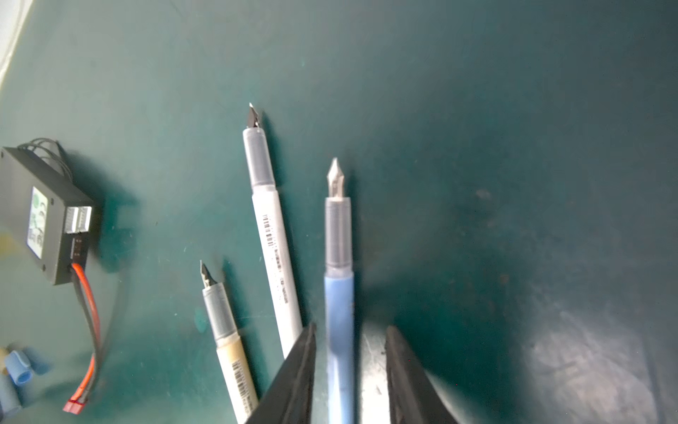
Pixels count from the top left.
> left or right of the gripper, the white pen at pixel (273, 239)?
left
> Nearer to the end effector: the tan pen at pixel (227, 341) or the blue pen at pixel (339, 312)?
blue pen
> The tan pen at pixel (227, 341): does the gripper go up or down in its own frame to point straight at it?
down
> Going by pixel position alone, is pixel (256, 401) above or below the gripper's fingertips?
below
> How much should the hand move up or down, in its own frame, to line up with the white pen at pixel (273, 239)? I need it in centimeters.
up by 2.2
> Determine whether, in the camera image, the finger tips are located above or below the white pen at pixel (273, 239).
below
